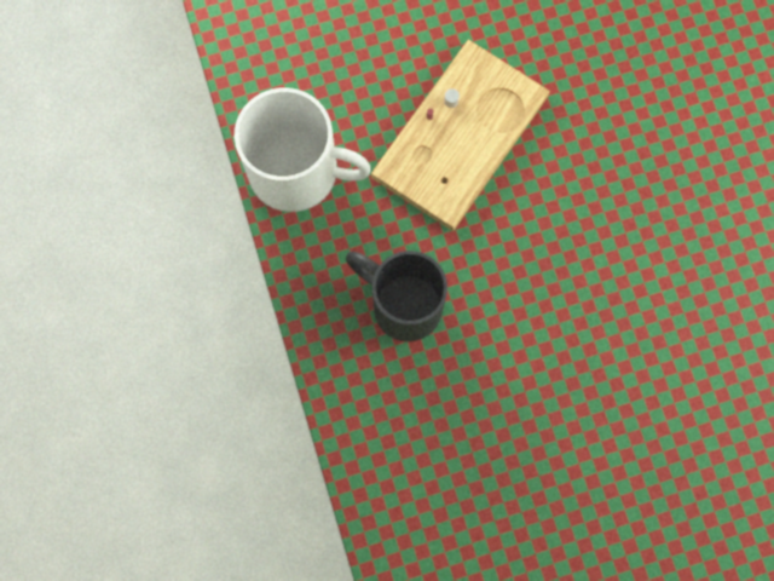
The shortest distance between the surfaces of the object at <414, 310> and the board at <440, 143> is 0.06 metres.
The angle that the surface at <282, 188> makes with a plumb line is 0 deg.
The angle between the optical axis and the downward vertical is 13 deg.
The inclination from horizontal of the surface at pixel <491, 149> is 0 deg.
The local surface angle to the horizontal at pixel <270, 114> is 90 deg.
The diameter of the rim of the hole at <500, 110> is 0.05 metres.
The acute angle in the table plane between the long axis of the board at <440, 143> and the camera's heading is 34 deg.
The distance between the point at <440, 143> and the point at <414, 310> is 0.17 metres.
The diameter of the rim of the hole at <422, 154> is 0.02 metres.
